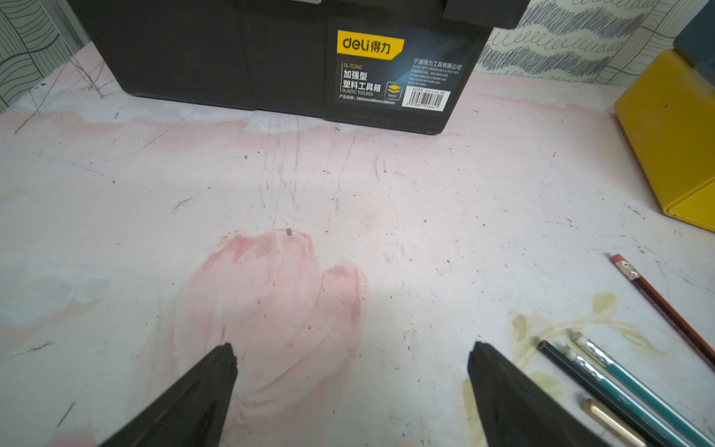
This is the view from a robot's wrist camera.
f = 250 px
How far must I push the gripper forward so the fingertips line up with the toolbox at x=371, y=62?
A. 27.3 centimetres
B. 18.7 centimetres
B.
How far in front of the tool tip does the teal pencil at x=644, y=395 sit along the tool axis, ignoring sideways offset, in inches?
0.9 inches
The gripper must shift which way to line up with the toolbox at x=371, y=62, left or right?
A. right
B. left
A.
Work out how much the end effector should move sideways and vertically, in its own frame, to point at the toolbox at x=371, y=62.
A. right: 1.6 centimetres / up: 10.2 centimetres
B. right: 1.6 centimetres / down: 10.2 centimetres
A.
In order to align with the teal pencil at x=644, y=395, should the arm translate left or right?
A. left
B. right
B.
